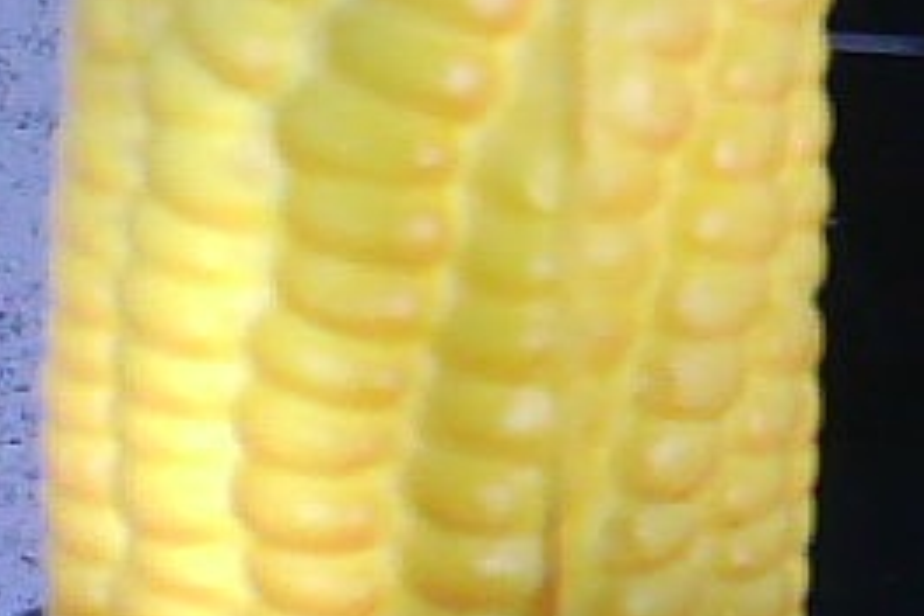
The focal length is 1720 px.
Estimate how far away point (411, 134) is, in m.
0.08
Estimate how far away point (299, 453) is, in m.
0.09
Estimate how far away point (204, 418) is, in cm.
8.7
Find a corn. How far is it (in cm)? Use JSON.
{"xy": [442, 145], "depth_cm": 8.3}
